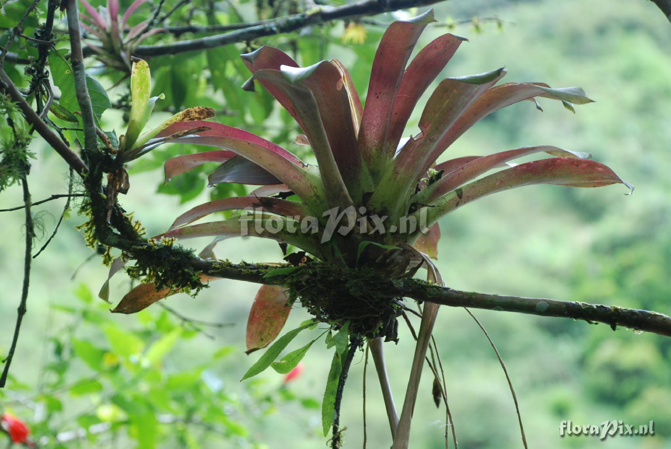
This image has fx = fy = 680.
> Any idea how wide the green leaf located at (138,101) is?
27mm.
> Looking at this photo, what's the depth of the green leaf located at (138,101)?
757mm.
> In the real world, how long is the green grass-like leaf located at (330,393)?
109mm.
